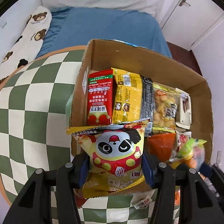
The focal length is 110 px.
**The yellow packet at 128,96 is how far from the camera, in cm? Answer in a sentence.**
In this image, the depth of the yellow packet at 128,96 is roughly 21.6 cm.

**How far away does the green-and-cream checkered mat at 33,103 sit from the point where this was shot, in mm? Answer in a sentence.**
Along the camera's viewing axis, the green-and-cream checkered mat at 33,103 is 210 mm out.

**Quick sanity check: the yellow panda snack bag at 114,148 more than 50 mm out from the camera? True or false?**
True

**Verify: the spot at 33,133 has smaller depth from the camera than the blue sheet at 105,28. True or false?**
True

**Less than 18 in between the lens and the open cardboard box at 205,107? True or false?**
True

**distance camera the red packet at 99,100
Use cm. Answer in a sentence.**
From the viewpoint of this photo, the red packet at 99,100 is 21.9 cm away.

